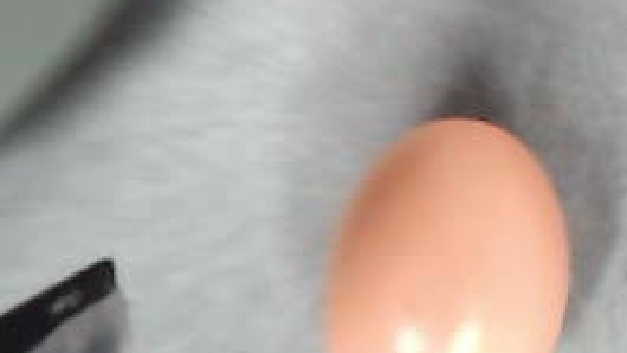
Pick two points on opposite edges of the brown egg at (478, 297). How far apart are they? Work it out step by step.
True size ~ 3.9 cm
Opposite edges: (332, 275), (564, 310)
Apparent size = sqrt((564 - 332)**2 + (310 - 275)**2) = 235 px
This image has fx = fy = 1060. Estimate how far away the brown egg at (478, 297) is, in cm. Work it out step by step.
Distance from the camera = focal length * true size / apparent size = 1060 * 3.9 / 235 = 17.6 cm
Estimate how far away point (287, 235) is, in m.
0.217
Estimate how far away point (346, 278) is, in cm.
17.8
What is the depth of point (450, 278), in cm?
16.9
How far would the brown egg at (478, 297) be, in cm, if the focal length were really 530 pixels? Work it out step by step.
Distance from the camera = focal length * true size / apparent size = 530 * 3.9 / 235 = 8.8 cm
